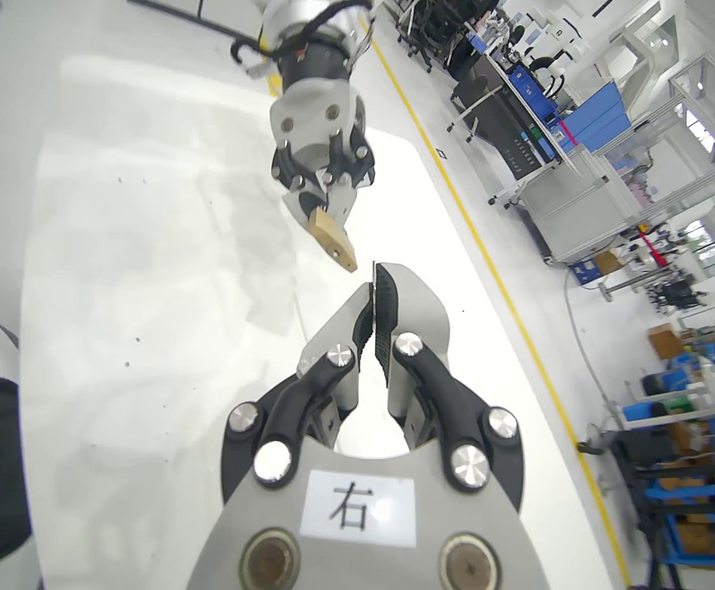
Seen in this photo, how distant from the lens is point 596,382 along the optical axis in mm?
2038

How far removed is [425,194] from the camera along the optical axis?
545mm

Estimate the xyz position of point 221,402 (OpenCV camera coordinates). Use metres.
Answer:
(-0.118, 0.106, 0.226)

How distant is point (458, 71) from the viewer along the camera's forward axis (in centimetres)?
384.1

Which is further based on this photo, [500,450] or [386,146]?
[386,146]

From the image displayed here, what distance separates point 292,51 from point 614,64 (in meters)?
11.678

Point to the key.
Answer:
(379, 274)

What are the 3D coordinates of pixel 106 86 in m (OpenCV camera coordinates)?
(-0.313, -0.241, 0.298)

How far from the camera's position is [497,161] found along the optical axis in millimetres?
3146

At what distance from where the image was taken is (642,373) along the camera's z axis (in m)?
2.643

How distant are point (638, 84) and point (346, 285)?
11733 millimetres

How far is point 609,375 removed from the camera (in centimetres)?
219.9

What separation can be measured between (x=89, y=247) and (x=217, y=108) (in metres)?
0.263

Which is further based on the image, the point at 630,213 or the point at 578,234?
the point at 578,234

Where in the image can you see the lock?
[333,239]

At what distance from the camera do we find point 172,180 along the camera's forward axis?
0.292 meters

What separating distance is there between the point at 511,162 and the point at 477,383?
2687 mm

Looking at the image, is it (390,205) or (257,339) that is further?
(390,205)

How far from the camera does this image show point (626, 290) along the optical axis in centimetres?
366.6
